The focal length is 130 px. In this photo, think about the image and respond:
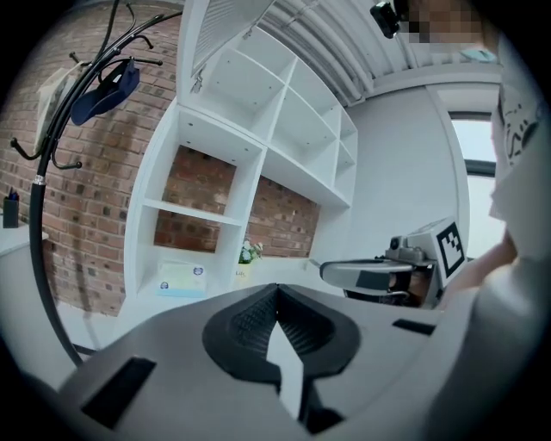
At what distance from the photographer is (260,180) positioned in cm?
72.4

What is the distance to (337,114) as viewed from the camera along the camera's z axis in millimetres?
656

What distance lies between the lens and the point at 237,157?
1.506ft

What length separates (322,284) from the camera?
0.690 meters

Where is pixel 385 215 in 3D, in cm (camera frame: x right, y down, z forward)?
(89.4, -3.3, 86.9)

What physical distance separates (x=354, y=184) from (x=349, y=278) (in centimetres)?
88.7

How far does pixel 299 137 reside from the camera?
720 mm

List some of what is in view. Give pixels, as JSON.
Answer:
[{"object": "brick wall", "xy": [95, 189]}, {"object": "coat rack", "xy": [37, 220]}]

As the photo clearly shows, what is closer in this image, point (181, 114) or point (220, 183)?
point (181, 114)

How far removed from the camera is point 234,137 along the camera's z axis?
330 mm

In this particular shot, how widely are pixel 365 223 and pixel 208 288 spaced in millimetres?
1186

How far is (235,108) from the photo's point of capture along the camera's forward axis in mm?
504

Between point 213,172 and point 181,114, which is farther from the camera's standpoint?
point 213,172

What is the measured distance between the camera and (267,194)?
0.764 metres

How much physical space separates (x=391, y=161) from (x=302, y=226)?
99.8 cm

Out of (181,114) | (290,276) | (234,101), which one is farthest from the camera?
(290,276)

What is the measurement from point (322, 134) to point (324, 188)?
32.8 cm

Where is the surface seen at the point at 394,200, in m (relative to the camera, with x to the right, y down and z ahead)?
(0.964, -0.158, 0.823)
